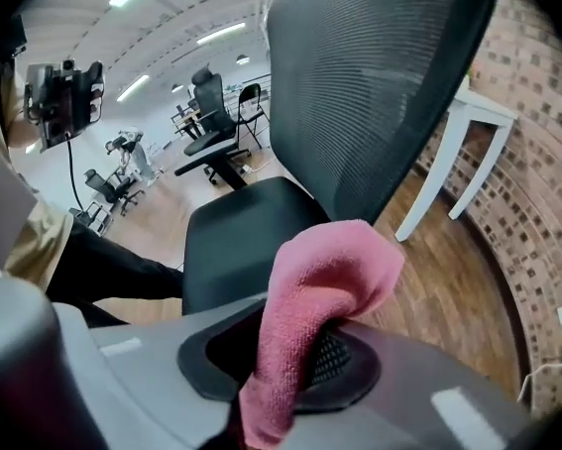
The estimated depth of the spot at pixel (151, 227) from the camera is 148.2 cm.
Looking through the camera, the spot at pixel (162, 163) is about 322.9 cm away.
As far as I can tell, the spot at pixel (295, 181) is 121.8 cm from the camera.
The vector from the spot at pixel (185, 213) to the spot at pixel (215, 313) has a length of 164.8 cm.
The estimated distance from the spot at pixel (271, 337) to the cloth at (306, 307) is 2.6 cm.
Compared with the cloth at (306, 307), the spot at pixel (195, 265) is farther from the lens by 31.5 cm.
